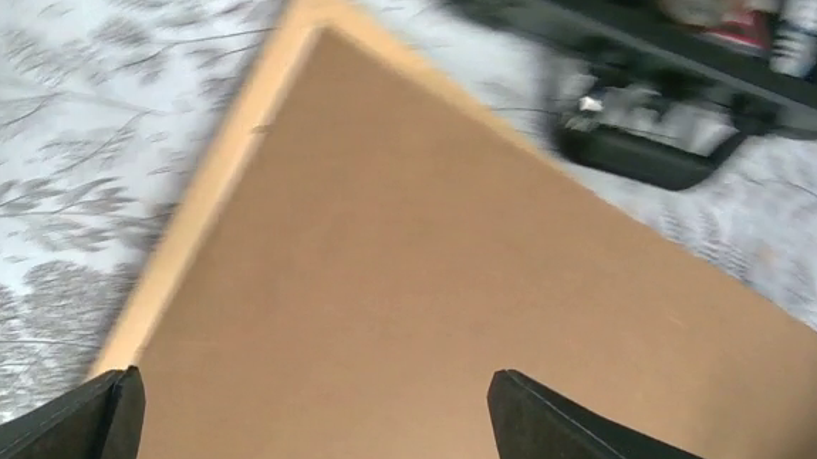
the brown board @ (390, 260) distance to camera: 34.3 cm
the brown board sideways correction: 3.9 cm right
